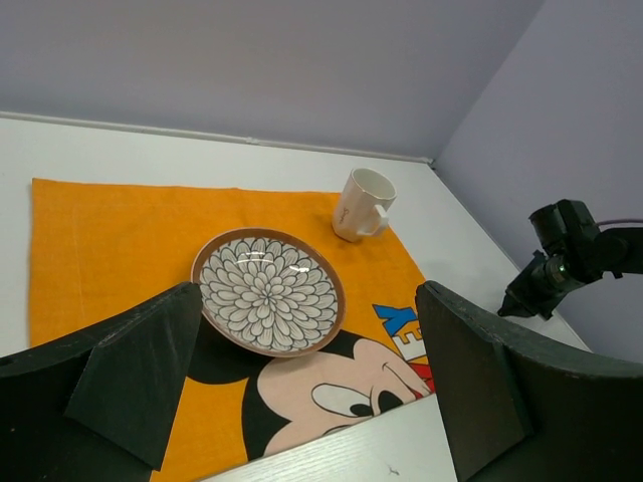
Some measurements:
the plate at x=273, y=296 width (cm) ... 20.3
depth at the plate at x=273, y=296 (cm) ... 53.1
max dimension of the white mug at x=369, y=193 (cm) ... 12.5
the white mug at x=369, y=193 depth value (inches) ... 24.0
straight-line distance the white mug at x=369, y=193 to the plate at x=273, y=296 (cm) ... 21.8
